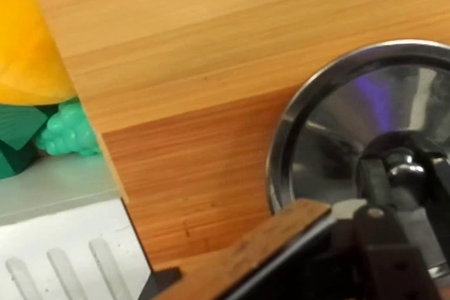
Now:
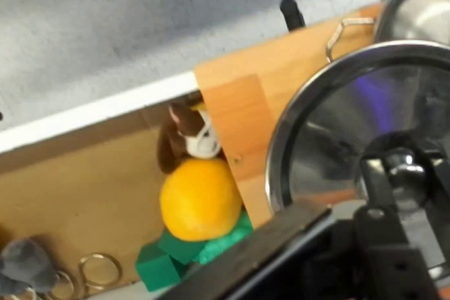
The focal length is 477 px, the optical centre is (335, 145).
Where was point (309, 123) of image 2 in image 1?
moved
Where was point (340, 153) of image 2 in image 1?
moved
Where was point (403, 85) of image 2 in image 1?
moved
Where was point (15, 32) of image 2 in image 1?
out of view
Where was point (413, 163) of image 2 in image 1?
moved
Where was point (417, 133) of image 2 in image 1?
moved
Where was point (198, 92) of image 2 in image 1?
out of view
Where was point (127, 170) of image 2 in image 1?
out of view
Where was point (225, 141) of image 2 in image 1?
out of view
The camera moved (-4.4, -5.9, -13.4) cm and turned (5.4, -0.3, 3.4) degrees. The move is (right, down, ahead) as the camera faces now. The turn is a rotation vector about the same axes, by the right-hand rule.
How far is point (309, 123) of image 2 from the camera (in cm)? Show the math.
Same point in image 1: it moved, so can't triangulate
Estimated depth: about 17.5 cm
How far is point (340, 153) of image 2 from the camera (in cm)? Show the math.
Same point in image 1: it moved, so can't triangulate
Estimated depth: about 17.8 cm
